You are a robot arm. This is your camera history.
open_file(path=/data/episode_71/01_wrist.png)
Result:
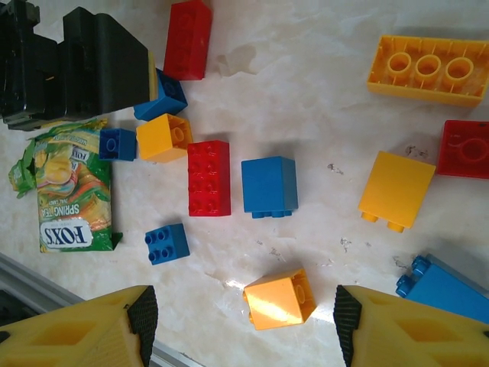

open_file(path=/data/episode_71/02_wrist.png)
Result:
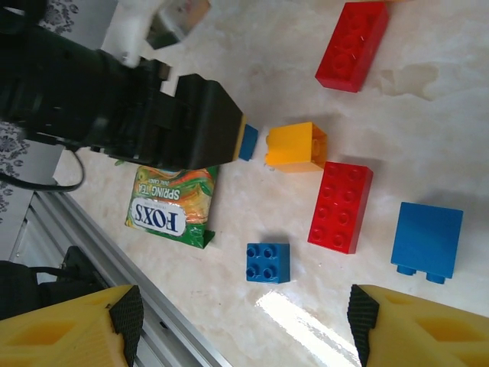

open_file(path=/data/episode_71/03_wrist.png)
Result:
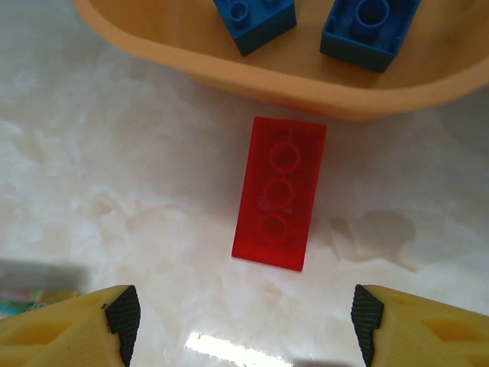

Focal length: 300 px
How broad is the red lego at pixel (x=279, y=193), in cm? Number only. 3.2
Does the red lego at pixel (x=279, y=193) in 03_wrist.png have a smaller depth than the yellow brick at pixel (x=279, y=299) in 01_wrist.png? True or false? true
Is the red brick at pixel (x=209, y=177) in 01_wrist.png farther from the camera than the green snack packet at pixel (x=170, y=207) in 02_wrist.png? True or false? false
